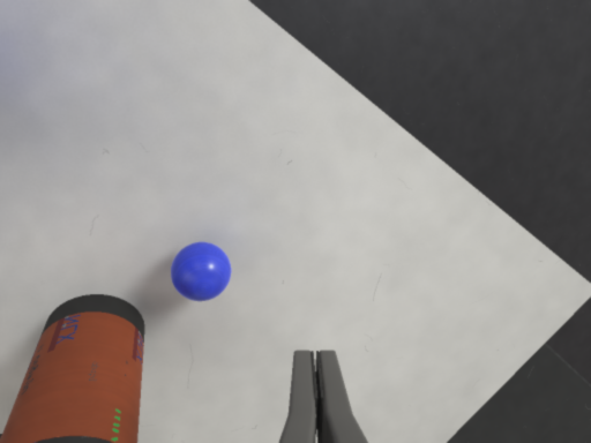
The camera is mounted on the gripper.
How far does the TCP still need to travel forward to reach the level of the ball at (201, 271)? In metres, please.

0.062 metres

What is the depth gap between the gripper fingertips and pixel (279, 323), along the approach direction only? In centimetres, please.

10.6 centimetres

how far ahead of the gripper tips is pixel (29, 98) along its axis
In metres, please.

0.067 metres

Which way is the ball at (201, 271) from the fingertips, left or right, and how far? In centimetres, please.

5.1 centimetres to the left

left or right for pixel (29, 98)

left

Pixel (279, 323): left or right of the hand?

left

